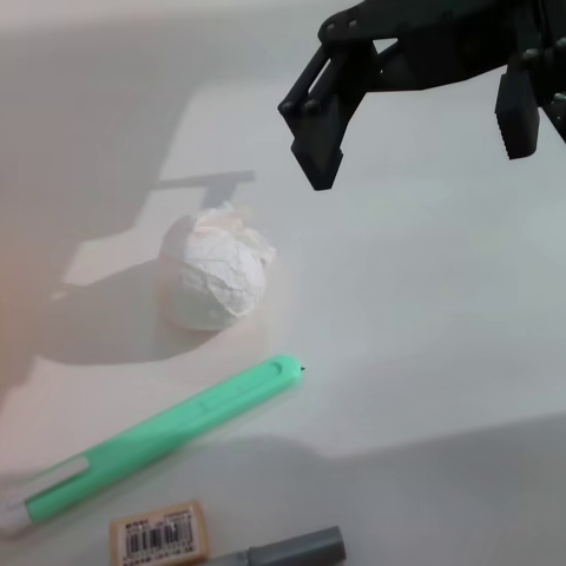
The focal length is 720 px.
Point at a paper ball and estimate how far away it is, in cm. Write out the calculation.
Location: (214, 260)
Edge pixels: (196, 329), (228, 208)
Apparent size = √((228 − 196)² + (329 − 208)²) = 125 px
Real size ≈ 5.8 cm
Depth = focal length × real size ÷ apparent size = 720 × 5.8 ÷ 125 = 33.4 cm
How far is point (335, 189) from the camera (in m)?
0.407
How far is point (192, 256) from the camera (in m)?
0.306
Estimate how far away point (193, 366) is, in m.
0.320
